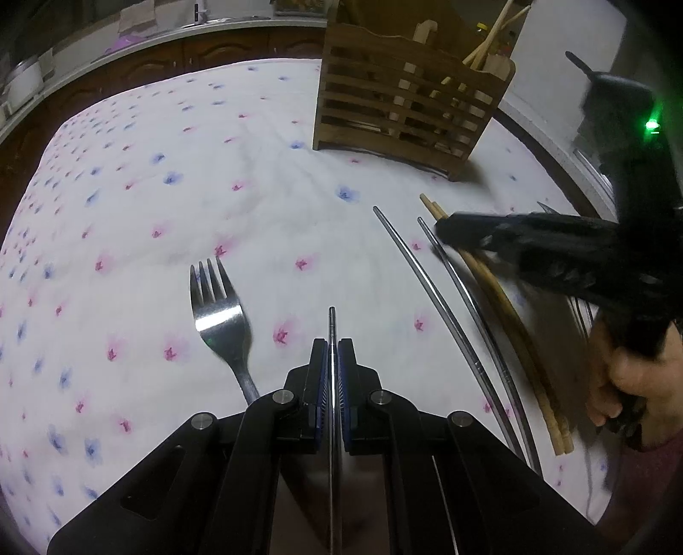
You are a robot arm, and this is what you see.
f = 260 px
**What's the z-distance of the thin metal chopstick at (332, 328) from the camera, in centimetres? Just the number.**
13

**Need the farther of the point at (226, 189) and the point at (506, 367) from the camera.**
point at (226, 189)

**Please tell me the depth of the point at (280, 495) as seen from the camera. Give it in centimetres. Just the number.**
9

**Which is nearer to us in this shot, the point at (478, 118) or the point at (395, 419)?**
point at (395, 419)

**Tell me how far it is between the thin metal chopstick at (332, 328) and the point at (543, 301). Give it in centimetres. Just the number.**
18

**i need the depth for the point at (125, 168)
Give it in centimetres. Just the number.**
17

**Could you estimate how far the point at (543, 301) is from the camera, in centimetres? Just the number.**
17

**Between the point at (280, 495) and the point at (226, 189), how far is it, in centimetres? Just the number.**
19

